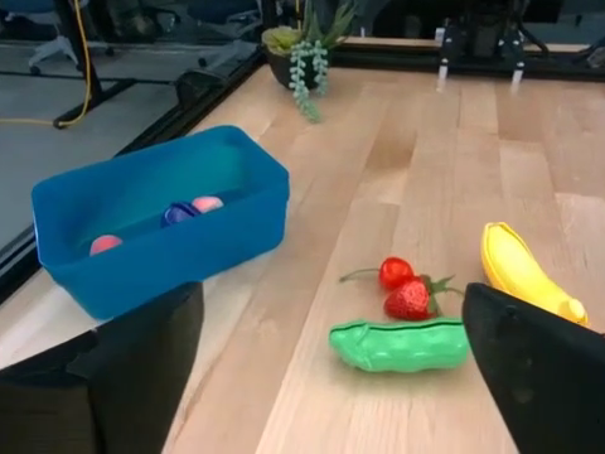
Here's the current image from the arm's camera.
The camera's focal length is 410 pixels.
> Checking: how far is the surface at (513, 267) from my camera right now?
around 27.9 cm
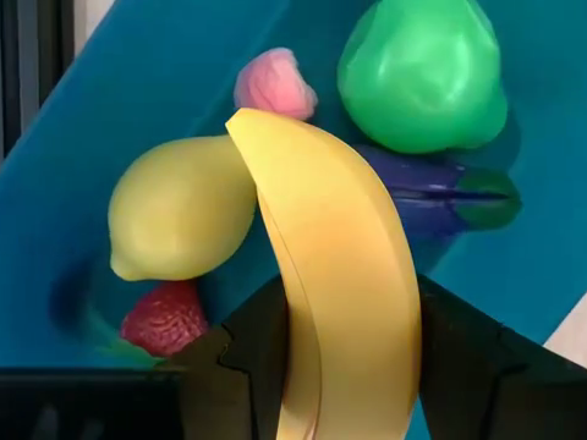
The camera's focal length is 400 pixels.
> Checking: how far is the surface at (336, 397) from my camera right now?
around 7.9 cm
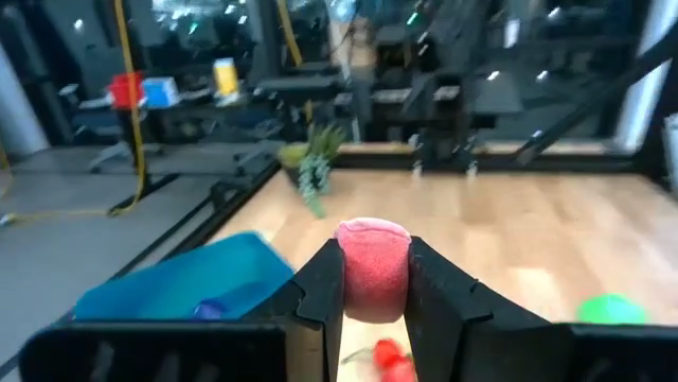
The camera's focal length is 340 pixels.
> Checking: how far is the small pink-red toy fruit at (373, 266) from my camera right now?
around 8.9 cm
